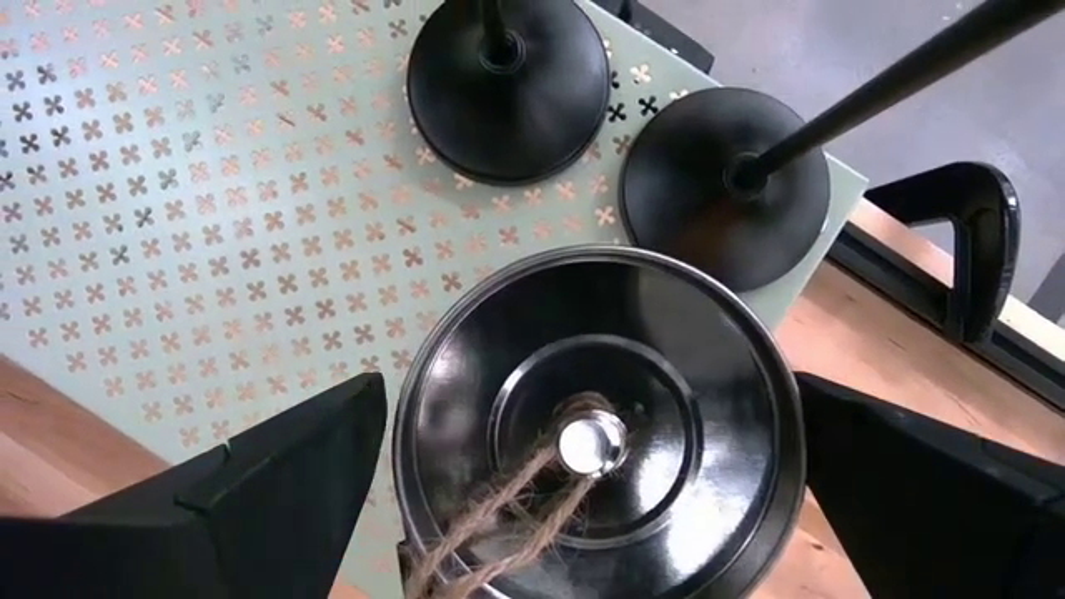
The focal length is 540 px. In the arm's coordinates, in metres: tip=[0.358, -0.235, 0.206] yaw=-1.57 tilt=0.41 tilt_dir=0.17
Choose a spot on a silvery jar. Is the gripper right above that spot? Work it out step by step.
Silvery jar: at (598, 431)
Where the gripper would land: (594, 391)
Error right in the image ≈ 0.000 m
Error up in the image ≈ -0.003 m
Image right, in the arm's axes = (cos(yaw), sin(yaw)) = (cos(-1.57), sin(-1.57)) = (0.001, -1.000)
Image up, in the arm's axes = (-sin(yaw), cos(yaw)) = (1.000, 0.001)
Move = error right × image right + error up × image up = 0.000 × (0.001, -1.000) + (-0.003) × (1.000, 0.001) = (-0.003, 0.000) m
Goal = tip + move = (0.358, -0.235) + (-0.003, 0.000) = (0.355, -0.235) m
Distance to move = √((-0.003)² + 0.000²) = 0.003 m
Lined up (within 0.02 m)? 0.003 < 0.02, so yes
